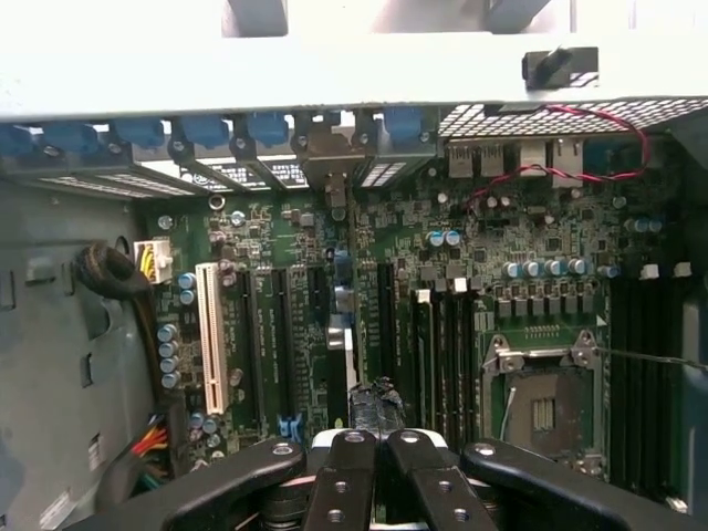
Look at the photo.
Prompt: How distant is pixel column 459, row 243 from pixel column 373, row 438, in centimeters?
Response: Around 16.9 cm.

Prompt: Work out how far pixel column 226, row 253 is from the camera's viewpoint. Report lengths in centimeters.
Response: Around 25.2 cm.

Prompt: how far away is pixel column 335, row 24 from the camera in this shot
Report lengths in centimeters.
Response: Around 26.1 cm.

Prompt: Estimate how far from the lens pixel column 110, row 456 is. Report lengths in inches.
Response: Around 8.3 in.

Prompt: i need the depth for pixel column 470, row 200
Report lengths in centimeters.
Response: Around 23.4 cm.

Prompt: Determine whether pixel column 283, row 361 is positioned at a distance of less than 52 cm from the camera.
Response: Yes.

